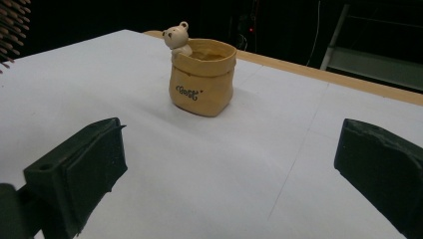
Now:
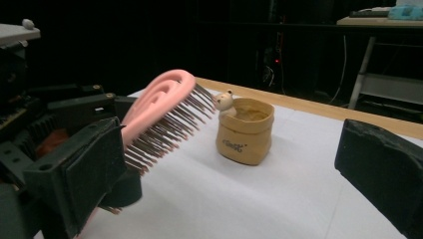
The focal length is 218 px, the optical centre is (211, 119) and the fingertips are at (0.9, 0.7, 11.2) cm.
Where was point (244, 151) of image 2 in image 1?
[200, 99]
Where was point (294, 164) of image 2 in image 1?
[256, 117]
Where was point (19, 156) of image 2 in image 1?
out of view
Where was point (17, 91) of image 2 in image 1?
out of view
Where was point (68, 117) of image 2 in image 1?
out of view
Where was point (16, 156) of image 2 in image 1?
out of view
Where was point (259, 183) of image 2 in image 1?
[215, 135]
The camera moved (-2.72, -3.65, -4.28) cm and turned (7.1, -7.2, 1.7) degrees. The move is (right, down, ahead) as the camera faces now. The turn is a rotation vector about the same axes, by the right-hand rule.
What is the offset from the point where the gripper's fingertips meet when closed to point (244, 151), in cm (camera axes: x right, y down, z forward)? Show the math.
Same point in image 1: (200, 99)
Lens distortion: small
Without the rotation = (200, 99) rotated by (-7.1, 7.2, -1.7) degrees = (227, 126)
Disparity in y = 126 − 151 = -25 px
Pixels from centre = 126 − 119 = 7 px
Depth = (focal length × move down − pixels from centre × move ahead) / disparity = (218 × (-3.65) − 7 × (-4.28)) / (-25) = (-795.7 − (-29.96)) / (-25) = -765.74 / (-25) = 30.6 cm
Right of the camera ≈ 4.8 cm
Down from the camera ≈ 4.6 cm
From the fingertips = (right, down, depth) − fingertips = (4.8, 4.6, 30.6) − (0.9, 0.7, 11.2) = (3.9, 3.9, 19.4) cm
Between the fingers? no
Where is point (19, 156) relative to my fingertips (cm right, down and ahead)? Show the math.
Same point in image 1: out of view, so can't triangulate
Estimated depth ≈ 11.8 cm
Right of the camera = (x − centre x) × depth / focal length = (19 − 211) × 11.8 / 218 = -10.4 cm
Down from the camera = (y − centre y) × depth / focal length = (156 − 119) × 11.8 / 218 = 2.0 cm
From the fingertips = (right, down, depth) − fingertips = (-10.4, 2.0, 11.8) − (0.9, 0.7, 11.2) = (-11.3, 1.3, 0.6) cm
Between the fingers? no
